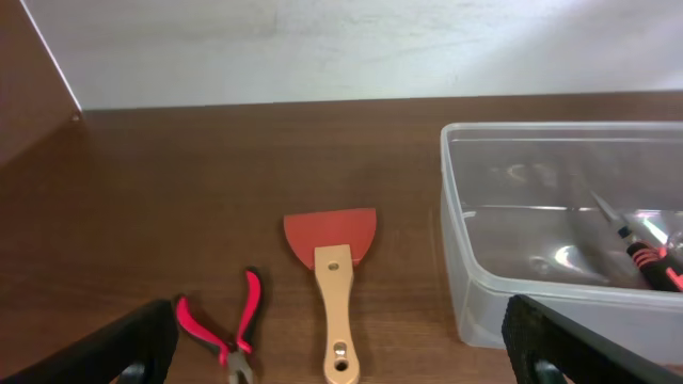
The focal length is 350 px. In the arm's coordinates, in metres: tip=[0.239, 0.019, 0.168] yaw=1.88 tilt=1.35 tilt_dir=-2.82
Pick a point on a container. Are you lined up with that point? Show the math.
Container: pixel (535, 245)
Where the gripper would land, going straight down: below the picture
Gap right in the picture ≈ 0.179 m
Gap up in the picture ≈ 0.175 m
Picture right, in the arm's axes = (cos(yaw), sin(yaw)) = (cos(1.88), sin(1.88)) = (-0.304, 0.953)
Picture up, in the arm's axes = (-sin(yaw), cos(yaw)) = (-0.953, -0.304)
Move = gap right × picture right + gap up × picture up = 0.179 × (-0.304, 0.953) + 0.175 × (-0.953, -0.304) = (-0.221, 0.117) m
Goal = tip + move = (0.239, 0.019) + (-0.221, 0.117) = (0.018, 0.136) m
Distance to move = √((-0.221)² + 0.117²) = 0.250 m
Lined up (within 0.02 m)? 0.250 ≥ 0.02, so no
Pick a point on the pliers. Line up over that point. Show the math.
Pliers: pixel (231, 351)
Where the gripper would land, going straight down: below the picture
Gap right in the picture ≈ -0.094 m
Gap up in the picture ≈ 0.076 m
Picture right, in the arm's axes = (cos(yaw), sin(yaw)) = (cos(1.88), sin(1.88)) = (-0.304, 0.953)
Picture up, in the arm's axes = (-sin(yaw), cos(yaw)) = (-0.953, -0.304)
Move = gap right × picture right + gap up × picture up = -0.094 × (-0.304, 0.953) + 0.076 × (-0.953, -0.304) = (-0.044, -0.113) m
Goal = tip + move = (0.239, 0.019) + (-0.044, -0.113) = (0.195, -0.094) m
Distance to move = √((-0.044)² + (-0.113)²) = 0.121 m
Lined up before the move (within 0.02 m)? 0.121 ≥ 0.02, so no
